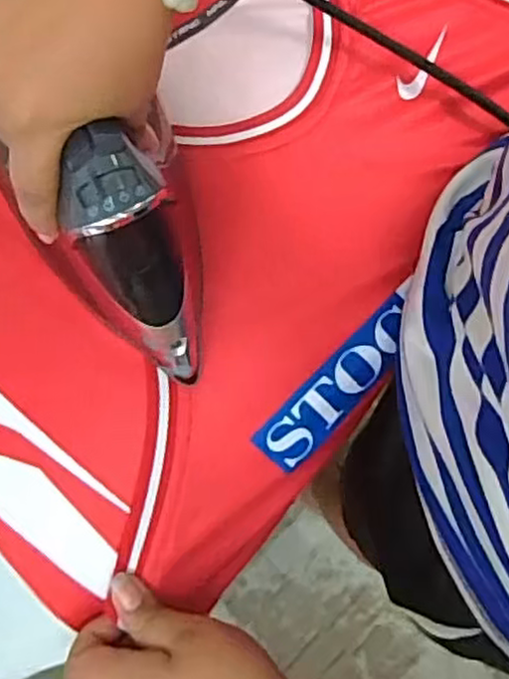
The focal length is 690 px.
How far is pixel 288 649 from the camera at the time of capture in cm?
115.9

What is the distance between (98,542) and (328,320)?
184mm

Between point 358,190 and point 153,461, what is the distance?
0.694ft

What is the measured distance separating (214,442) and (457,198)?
0.205 meters

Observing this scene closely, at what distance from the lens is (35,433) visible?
424mm

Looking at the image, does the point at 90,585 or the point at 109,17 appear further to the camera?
the point at 90,585

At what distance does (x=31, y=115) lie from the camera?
0.271m

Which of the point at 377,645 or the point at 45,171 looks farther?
the point at 377,645

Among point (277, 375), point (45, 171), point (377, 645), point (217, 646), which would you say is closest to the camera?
point (45, 171)

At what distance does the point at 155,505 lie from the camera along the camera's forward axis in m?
0.426

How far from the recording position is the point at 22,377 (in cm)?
42.6

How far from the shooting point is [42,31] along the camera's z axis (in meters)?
0.253

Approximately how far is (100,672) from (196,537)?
0.079 metres

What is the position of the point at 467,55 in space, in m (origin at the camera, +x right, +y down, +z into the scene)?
(0.152, -0.202, 0.458)

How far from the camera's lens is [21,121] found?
0.895 ft

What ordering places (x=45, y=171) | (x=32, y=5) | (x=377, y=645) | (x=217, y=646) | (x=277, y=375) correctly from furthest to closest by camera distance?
(x=377, y=645) → (x=277, y=375) → (x=217, y=646) → (x=45, y=171) → (x=32, y=5)

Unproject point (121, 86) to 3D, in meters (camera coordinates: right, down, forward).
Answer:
(-0.057, -0.107, 0.275)

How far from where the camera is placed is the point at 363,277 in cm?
44.4

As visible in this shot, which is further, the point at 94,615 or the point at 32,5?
the point at 94,615

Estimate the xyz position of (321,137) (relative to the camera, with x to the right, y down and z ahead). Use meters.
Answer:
(0.045, -0.137, 0.447)

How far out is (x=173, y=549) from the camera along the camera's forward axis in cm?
42.8

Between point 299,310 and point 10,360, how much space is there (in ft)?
0.584

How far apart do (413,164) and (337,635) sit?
2.944 feet
